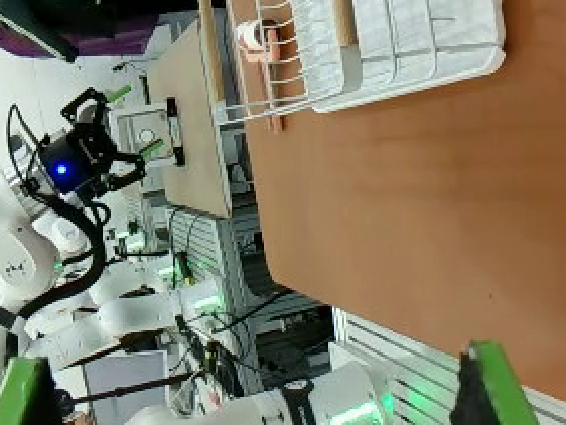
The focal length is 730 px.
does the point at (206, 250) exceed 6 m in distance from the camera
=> No
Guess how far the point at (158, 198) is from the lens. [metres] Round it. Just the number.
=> 3.1
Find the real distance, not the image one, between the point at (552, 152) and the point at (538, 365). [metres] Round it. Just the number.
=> 0.2
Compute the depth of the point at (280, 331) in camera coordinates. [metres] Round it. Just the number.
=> 2.7
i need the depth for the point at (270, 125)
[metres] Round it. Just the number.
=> 1.2
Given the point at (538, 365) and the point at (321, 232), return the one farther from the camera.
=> point at (321, 232)
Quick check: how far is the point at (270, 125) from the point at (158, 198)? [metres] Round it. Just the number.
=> 1.9
